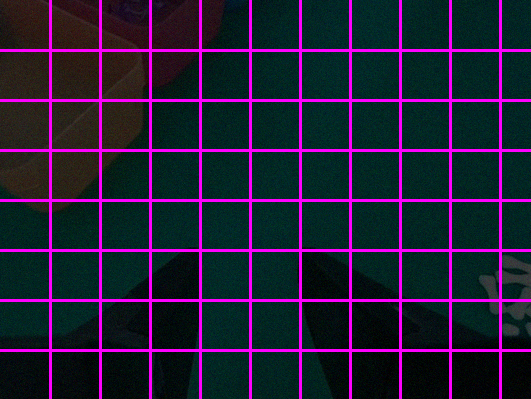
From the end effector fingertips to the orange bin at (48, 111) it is 0.27 m.
